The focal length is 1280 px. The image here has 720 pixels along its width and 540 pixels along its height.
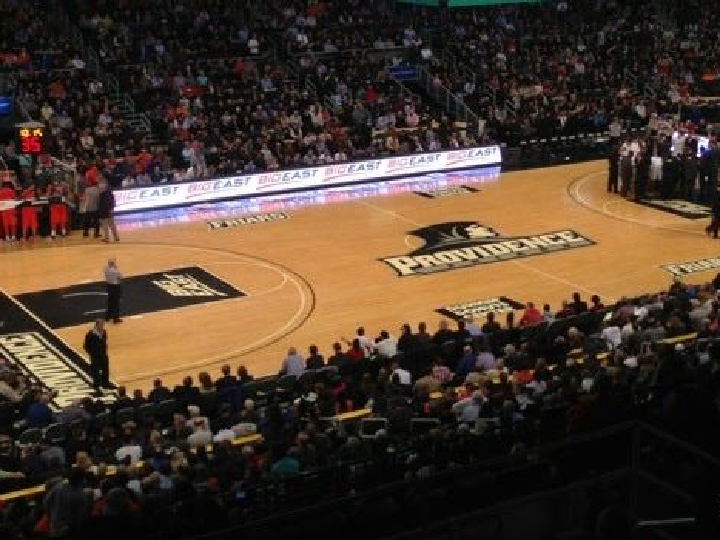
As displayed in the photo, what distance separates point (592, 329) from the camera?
67.0ft

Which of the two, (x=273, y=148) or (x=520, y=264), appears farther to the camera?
(x=273, y=148)

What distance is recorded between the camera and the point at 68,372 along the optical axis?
817 inches

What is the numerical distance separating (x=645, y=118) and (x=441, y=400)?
2766 cm

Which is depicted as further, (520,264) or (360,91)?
(360,91)

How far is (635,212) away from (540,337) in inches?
500

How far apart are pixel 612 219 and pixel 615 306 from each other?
10.2 meters

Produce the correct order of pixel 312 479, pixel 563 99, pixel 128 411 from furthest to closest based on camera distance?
pixel 563 99 > pixel 128 411 > pixel 312 479

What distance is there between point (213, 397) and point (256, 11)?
1034 inches

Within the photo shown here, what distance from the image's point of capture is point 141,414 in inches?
654

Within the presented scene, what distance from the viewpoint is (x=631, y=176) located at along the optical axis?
3299 centimetres

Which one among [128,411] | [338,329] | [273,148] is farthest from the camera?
[273,148]

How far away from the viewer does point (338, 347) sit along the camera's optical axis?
1930 centimetres

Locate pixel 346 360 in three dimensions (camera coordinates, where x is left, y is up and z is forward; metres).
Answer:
(0.21, -1.34, 18.96)

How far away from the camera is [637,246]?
28029 millimetres

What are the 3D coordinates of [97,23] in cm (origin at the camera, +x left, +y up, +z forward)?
(779, 732, 3817)

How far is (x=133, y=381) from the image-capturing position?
2046 cm

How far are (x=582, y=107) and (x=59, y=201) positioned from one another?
1875 centimetres

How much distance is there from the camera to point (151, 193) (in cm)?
3161

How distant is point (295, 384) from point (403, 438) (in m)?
4.25

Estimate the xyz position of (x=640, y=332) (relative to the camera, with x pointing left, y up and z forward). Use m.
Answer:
(-4.09, -0.91, 18.53)

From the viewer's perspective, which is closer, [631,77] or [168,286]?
[168,286]

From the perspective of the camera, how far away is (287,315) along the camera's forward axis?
23509 millimetres
